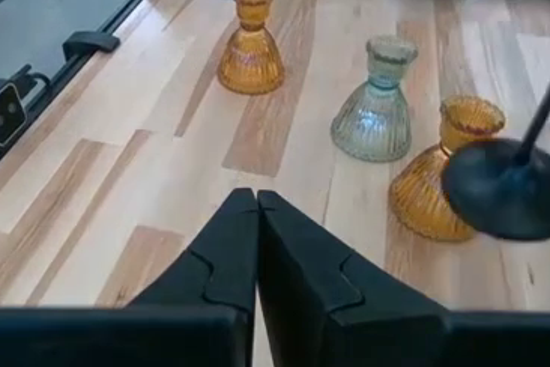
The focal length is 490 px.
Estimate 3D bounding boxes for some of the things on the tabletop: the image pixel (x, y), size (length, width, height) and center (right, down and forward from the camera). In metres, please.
amber glass vase: [417, 199], [0.051, 0.046, 0.089], [0.111, -0.006, 0.346] m

